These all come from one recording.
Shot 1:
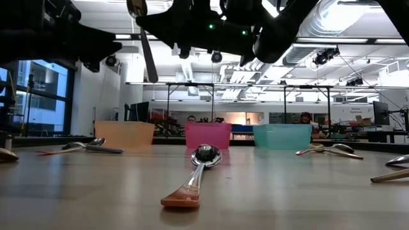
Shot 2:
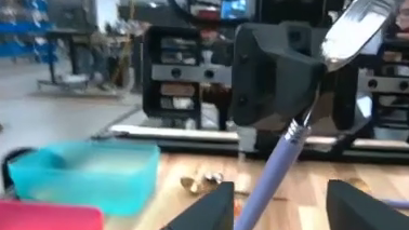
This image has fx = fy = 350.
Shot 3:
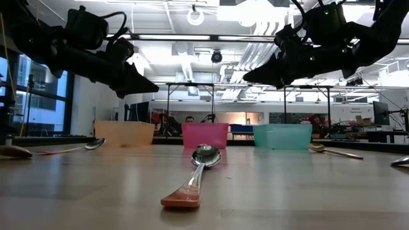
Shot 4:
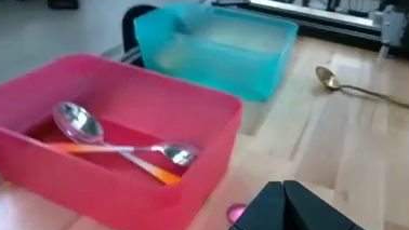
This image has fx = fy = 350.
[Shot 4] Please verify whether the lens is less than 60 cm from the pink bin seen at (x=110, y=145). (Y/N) Y
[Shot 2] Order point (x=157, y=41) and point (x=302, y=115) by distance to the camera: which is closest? point (x=302, y=115)
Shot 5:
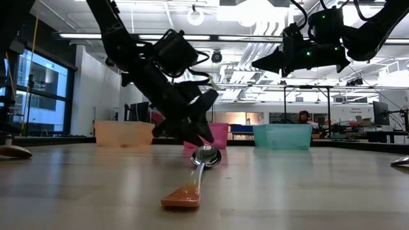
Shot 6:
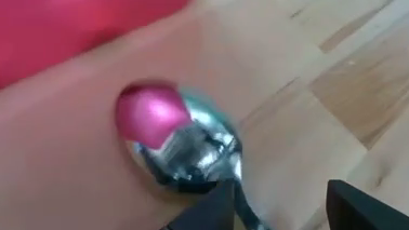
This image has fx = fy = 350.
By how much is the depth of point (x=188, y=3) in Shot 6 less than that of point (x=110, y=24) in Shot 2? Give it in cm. 472.3 cm
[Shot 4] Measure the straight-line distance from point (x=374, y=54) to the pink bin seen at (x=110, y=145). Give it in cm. 45.6 cm
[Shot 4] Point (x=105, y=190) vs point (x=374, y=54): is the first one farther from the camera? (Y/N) N
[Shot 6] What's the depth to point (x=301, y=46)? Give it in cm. 15.7 cm
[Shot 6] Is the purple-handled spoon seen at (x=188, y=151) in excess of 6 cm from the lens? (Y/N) Y
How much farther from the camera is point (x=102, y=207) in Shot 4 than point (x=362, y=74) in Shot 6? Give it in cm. 9.2 cm
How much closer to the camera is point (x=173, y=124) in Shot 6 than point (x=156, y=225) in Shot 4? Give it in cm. 11.3 cm
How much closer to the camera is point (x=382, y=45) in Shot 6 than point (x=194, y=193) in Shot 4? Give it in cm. 8.1 cm
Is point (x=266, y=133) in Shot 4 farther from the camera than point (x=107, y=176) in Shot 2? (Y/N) N
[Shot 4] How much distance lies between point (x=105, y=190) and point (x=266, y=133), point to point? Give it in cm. 19.2 cm
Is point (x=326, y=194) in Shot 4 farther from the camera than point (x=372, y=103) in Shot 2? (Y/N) Y
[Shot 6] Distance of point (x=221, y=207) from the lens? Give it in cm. 8.3 cm
